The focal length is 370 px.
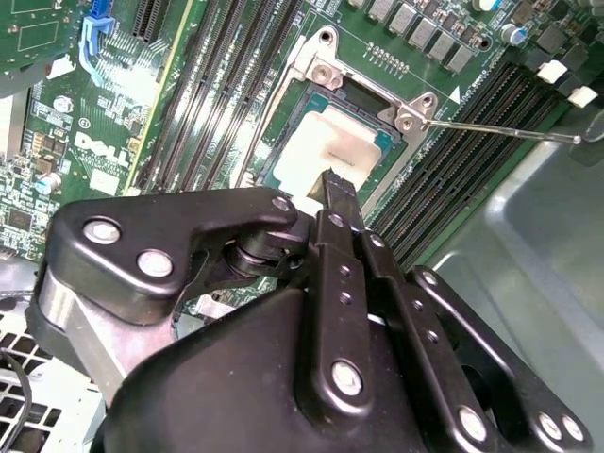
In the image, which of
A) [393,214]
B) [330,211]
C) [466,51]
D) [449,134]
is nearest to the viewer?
[330,211]

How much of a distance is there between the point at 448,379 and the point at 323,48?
13.8cm

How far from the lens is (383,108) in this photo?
173mm

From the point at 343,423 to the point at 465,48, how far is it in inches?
6.16

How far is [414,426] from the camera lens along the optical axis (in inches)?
2.76

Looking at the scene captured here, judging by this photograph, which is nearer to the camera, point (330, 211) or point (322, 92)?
point (330, 211)

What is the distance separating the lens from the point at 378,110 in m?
0.173

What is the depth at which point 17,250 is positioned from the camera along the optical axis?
0.711ft

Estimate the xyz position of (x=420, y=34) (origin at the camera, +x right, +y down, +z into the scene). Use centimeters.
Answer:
(4.9, -7.8, 15.2)

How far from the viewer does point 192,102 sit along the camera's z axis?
0.169 m

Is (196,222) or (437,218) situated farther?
(437,218)

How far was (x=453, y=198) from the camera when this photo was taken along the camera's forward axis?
0.203 metres

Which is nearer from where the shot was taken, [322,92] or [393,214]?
[322,92]

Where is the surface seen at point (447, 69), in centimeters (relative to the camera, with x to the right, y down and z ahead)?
(6.6, -6.9, 16.6)

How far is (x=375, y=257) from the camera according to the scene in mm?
117

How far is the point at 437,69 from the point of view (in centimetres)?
16.6

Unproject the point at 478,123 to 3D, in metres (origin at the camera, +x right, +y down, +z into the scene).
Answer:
(0.086, -0.049, 0.180)

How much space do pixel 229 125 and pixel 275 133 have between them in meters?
0.022

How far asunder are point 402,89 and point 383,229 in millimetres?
77

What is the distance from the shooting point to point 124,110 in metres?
0.173

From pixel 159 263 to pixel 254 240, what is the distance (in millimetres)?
40

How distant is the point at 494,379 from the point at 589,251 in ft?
0.286

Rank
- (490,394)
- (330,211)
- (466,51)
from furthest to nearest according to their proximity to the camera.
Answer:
(466,51), (330,211), (490,394)
